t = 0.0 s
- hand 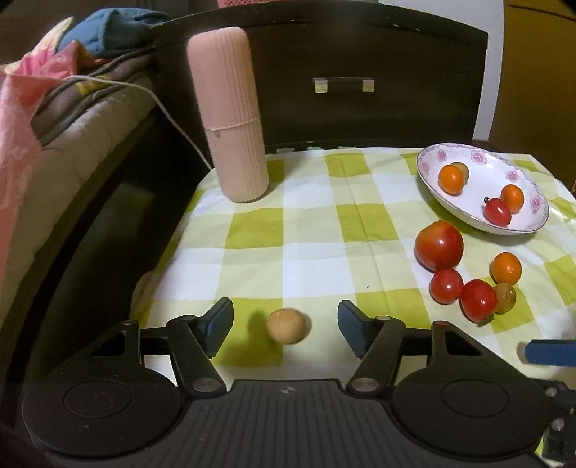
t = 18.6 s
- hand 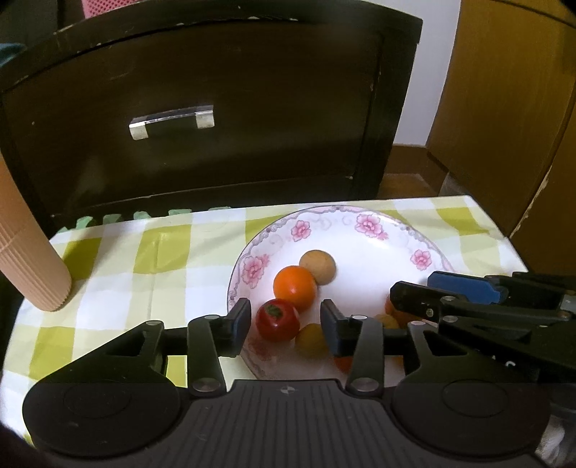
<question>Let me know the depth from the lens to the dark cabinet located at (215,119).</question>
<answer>10.2 inches</answer>
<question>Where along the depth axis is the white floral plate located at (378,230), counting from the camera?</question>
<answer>9.5 inches</answer>
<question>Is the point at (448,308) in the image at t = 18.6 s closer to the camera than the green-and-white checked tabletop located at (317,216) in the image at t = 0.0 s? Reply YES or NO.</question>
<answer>YES</answer>
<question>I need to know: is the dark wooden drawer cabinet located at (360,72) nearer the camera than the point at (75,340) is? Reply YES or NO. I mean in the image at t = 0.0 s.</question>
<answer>NO</answer>
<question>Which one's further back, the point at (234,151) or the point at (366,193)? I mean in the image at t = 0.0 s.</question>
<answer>the point at (366,193)</answer>
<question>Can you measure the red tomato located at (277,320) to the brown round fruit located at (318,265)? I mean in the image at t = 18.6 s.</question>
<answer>2.4 inches</answer>
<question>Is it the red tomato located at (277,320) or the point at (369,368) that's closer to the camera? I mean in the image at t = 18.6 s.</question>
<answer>the point at (369,368)</answer>
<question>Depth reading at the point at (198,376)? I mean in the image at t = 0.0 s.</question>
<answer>2.5 inches</answer>
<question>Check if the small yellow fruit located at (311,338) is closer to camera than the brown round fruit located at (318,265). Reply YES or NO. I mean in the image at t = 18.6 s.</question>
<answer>YES</answer>
